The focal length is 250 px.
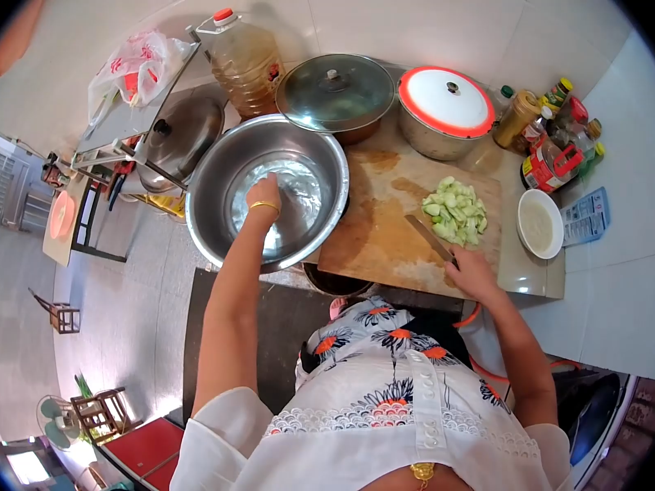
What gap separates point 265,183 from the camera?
1.578 ft

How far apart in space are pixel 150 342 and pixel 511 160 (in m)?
1.997

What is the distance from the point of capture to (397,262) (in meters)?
0.488

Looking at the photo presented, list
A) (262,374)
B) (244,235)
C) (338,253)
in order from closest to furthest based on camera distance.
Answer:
1. (244,235)
2. (338,253)
3. (262,374)

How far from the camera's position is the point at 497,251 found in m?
0.471

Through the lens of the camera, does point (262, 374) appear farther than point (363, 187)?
Yes

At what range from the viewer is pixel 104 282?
1278mm

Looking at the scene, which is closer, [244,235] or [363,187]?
[244,235]

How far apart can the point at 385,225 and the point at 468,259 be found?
0.193 meters

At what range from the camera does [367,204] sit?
0.521m

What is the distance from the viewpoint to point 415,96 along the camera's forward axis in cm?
42.6

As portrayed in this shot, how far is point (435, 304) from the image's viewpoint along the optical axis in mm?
1156

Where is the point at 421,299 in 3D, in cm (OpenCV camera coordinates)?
(46.1, 26.2, 115.4)

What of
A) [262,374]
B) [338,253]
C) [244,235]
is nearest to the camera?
[244,235]

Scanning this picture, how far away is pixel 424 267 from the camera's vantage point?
48.4 cm

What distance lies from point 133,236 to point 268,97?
61.62 inches

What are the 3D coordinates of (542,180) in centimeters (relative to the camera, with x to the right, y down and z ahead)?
(51.9, -15.9, 42.2)

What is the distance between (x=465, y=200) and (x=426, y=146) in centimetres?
14.5

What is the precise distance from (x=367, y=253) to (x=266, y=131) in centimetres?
34.6

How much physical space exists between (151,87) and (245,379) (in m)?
0.525

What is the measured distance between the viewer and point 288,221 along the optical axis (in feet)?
1.863

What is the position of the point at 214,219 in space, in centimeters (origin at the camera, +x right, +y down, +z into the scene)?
(-25.6, -6.1, 52.6)
